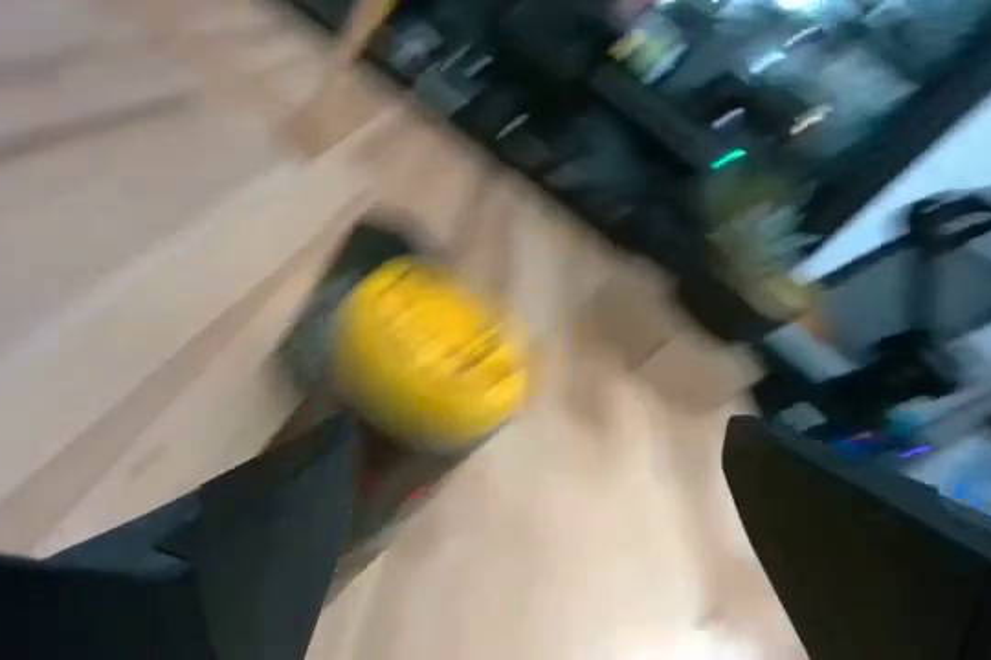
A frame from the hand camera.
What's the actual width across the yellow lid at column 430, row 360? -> About 0.047m.
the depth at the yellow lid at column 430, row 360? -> About 0.135m.
